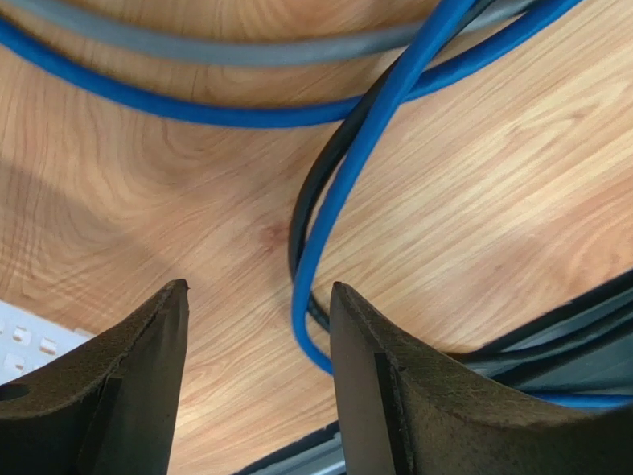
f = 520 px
In camera coordinates, the surface at [67, 145] has a depth of 155 mm.
In camera coordinates, the surface at [423, 224] has a depth of 190 mm.
In camera coordinates, the surface at [369, 345] has a depth of 98 mm.
In camera coordinates, the surface at [96, 471] has a depth of 63 mm.
In camera coordinates, the surface at [90, 122] has a depth of 151 mm.
